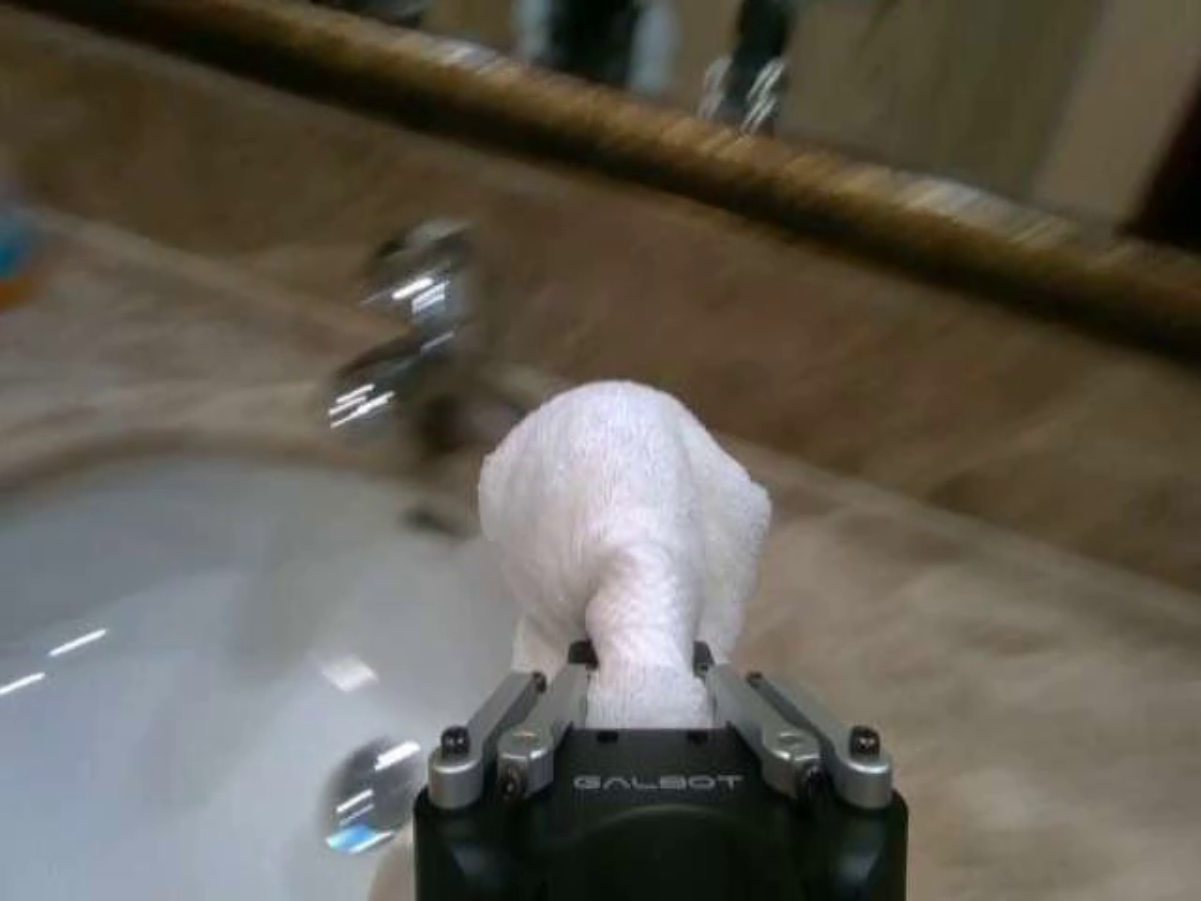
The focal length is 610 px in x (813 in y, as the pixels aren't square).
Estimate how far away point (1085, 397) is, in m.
0.386
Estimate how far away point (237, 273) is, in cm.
49.4
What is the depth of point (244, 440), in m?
0.396
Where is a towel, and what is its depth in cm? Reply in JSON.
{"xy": [623, 524], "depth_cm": 18.3}
